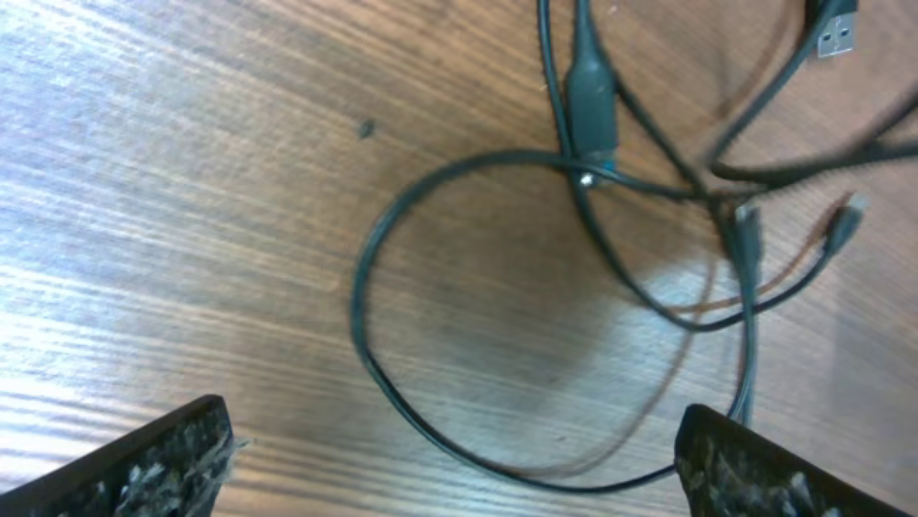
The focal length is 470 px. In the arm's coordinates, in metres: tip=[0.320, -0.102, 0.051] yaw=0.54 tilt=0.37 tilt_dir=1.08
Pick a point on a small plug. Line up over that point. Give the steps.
Small plug: pixel (849, 214)
Where the gripper would land: (396, 312)
Offset right in the image ≈ 0.207 m
Offset up in the image ≈ 0.024 m
Image right, in the arm's axes = (cos(yaw), sin(yaw)) = (cos(0.54), sin(0.54)) = (0.858, 0.514)
Image up, in the arm's axes = (-sin(yaw), cos(yaw)) = (-0.514, 0.858)
Move = offset right * image right + offset up * image up = 0.207 * (0.858, 0.514) + 0.024 * (-0.514, 0.858) = (0.165, 0.127) m
Target = tip + move = (0.320, -0.102) + (0.165, 0.127) = (0.485, 0.025) m
Distance to move = sqrt(0.165^2 + 0.127^2) = 0.208 m
Lined up already (within 0.02 m)? 0.208 >= 0.02, so no
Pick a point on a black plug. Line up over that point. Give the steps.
Black plug: pixel (591, 73)
Where the gripper would land: (396, 312)
Offset right in the image ≈ 0.065 m
Offset up in the image ≈ 0.077 m
Image right, in the arm's axes = (cos(yaw), sin(yaw)) = (cos(0.54), sin(0.54)) = (0.858, 0.514)
Image up, in the arm's axes = (-sin(yaw), cos(yaw)) = (-0.514, 0.858)
Move = offset right * image right + offset up * image up = 0.065 * (0.858, 0.514) + 0.077 * (-0.514, 0.858) = (0.016, 0.099) m
Target = tip + move = (0.320, -0.102) + (0.016, 0.099) = (0.336, -0.003) m
Distance to move = sqrt(0.016^2 + 0.099^2) = 0.100 m
Lined up already (within 0.02 m)? 0.100 >= 0.02, so no
